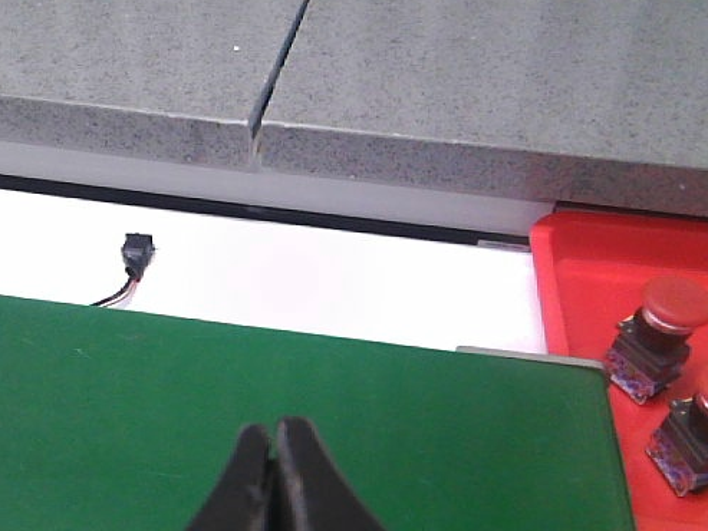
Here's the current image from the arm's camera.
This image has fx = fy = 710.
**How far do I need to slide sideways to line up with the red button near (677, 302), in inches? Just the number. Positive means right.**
8.7

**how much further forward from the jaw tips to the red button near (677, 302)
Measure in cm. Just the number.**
27.1

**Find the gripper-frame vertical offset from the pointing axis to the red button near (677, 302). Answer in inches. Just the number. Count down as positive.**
3.0

